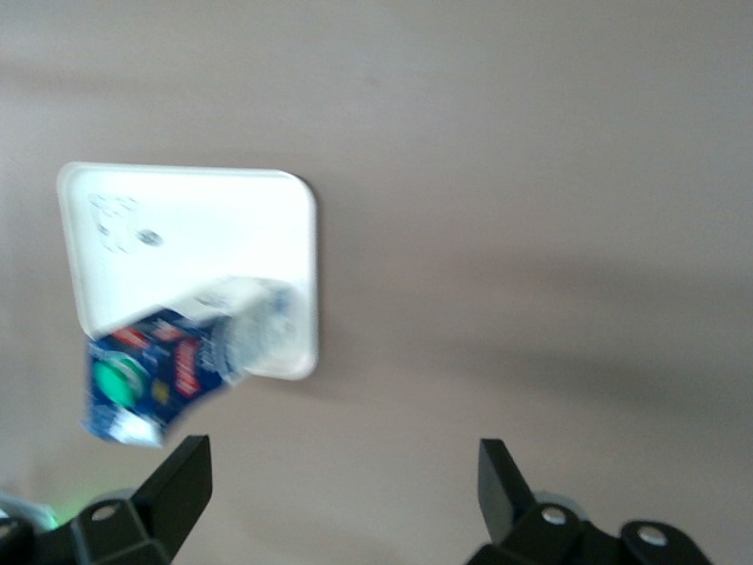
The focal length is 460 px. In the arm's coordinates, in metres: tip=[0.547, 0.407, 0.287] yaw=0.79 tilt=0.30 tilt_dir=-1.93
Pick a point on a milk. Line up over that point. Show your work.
Milk: at (178, 354)
Spot straight below the gripper: (446, 278)
Error right in the image: about -0.180 m
Error up in the image: about -0.034 m
Image right, in the arm's axes = (cos(yaw), sin(yaw)) = (cos(0.79), sin(0.79)) = (0.704, 0.710)
Image up, in the arm's axes = (-sin(yaw), cos(yaw)) = (-0.710, 0.704)
Move = error right * image right + error up * image up = -0.180 * (0.704, 0.710) + (-0.034) * (-0.710, 0.704) = (-0.103, -0.152) m
New position = tip + move = (0.547, 0.407) + (-0.103, -0.152) = (0.444, 0.255) m
Distance to move = sqrt((-0.103)^2 + (-0.152)^2) = 0.184 m
Already lined up (within 0.02 m)? 0.184 >= 0.02, so no
